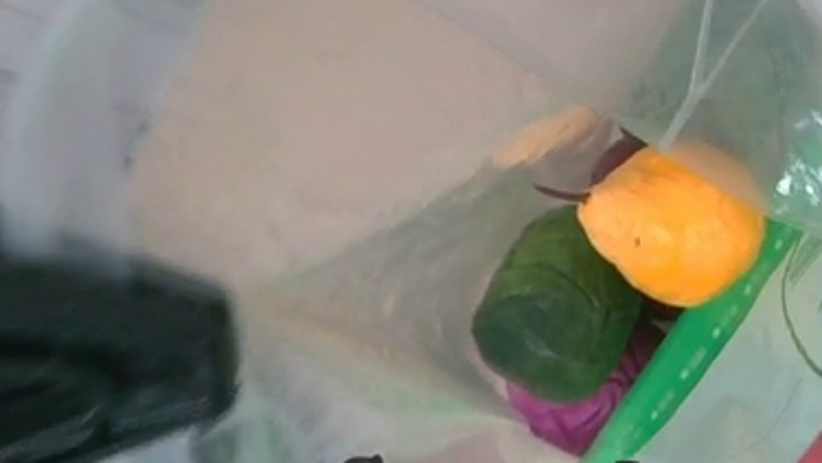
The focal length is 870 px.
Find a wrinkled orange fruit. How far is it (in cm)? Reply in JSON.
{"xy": [680, 231], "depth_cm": 28.6}
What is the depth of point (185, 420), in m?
0.101
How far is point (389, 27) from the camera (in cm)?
52.0
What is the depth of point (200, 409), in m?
0.100
